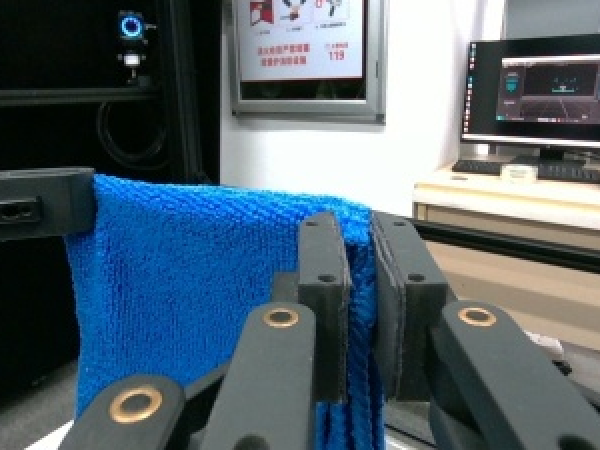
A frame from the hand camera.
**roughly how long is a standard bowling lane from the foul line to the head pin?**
it's about 18 meters, or 60 feet.

**is the spot at pixel [467, 47] further away than 200 centimetres from cam
Answer yes or no.**
No.

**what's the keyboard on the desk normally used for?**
typing on a computer

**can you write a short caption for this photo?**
a robot gripper pinches a blue cloth in a room with a desk and a framed sign on the wall.

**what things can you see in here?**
there's a blue towel, dark gripper jaws, a monitor, a keyboard, a desk, a framed wall sign and a device with a glowing blue ring.

**Depth ordering question: the towel near [191, 271] in front of the spot at pixel [247, 67] relative to the camera? Answer yes or no.**
Yes.

